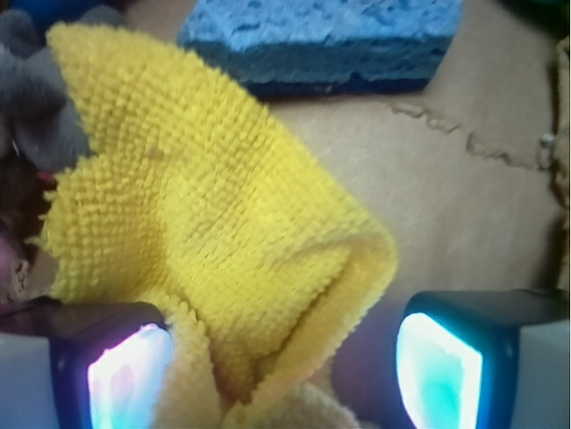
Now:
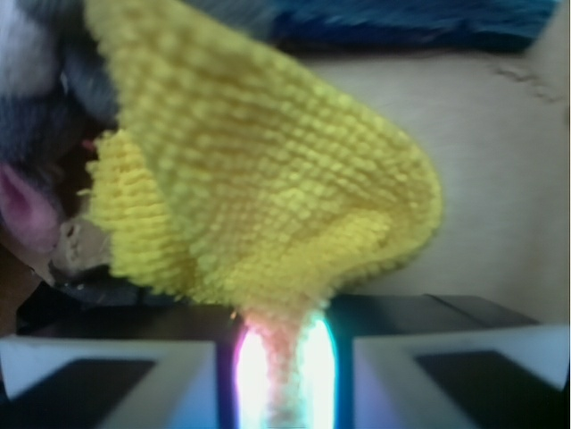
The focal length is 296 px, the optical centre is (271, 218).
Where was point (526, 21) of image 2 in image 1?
[416, 64]
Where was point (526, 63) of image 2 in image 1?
[423, 99]
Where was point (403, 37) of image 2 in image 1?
[309, 89]
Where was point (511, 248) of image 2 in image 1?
[416, 263]
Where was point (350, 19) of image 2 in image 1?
[258, 78]
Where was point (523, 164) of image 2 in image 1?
[422, 190]
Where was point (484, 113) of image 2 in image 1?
[385, 148]
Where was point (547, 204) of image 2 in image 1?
[447, 222]
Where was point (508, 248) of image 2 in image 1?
[414, 263]
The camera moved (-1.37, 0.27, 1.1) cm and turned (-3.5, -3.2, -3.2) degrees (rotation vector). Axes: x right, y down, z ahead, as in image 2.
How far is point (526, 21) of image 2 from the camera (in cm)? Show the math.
Match in image 1: (416, 64)
Lens distortion: too large to triangulate
Depth ≈ 5.6 cm
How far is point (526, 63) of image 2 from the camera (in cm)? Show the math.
Match in image 1: (423, 99)
Lens distortion: too large to triangulate
Depth ≈ 6.6 cm
